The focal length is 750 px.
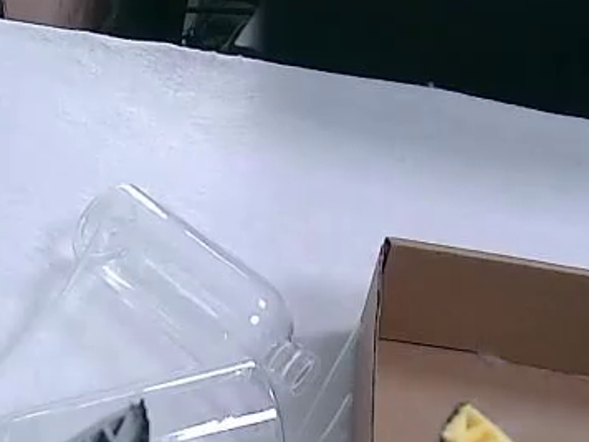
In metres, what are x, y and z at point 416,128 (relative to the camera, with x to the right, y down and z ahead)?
(0.068, -0.052, 0.437)

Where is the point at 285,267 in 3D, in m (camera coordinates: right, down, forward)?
(-0.004, 0.021, 0.335)

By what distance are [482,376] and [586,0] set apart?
32.7 cm

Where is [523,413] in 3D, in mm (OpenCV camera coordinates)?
(86, 73, 290)

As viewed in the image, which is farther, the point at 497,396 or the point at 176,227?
the point at 176,227

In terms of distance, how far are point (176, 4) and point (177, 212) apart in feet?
4.255

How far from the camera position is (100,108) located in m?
0.406

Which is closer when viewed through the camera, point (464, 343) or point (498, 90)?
point (464, 343)

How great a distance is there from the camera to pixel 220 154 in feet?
1.281

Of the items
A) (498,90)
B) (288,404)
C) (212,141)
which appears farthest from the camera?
(498,90)

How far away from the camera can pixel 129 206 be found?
348 mm

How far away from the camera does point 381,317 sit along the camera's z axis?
0.990 ft

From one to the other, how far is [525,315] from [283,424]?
0.335ft

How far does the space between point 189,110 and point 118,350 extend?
6.89 inches

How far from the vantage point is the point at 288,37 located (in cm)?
59.7

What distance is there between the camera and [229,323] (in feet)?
0.995

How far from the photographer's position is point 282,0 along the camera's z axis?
57.7 cm

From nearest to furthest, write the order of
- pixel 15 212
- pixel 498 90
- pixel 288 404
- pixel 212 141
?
pixel 288 404
pixel 15 212
pixel 212 141
pixel 498 90

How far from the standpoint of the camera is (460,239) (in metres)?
0.369

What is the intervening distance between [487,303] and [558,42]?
0.318 m

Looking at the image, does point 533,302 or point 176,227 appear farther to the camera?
point 176,227

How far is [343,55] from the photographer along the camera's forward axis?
1.943 ft

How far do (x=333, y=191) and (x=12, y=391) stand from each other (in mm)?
189
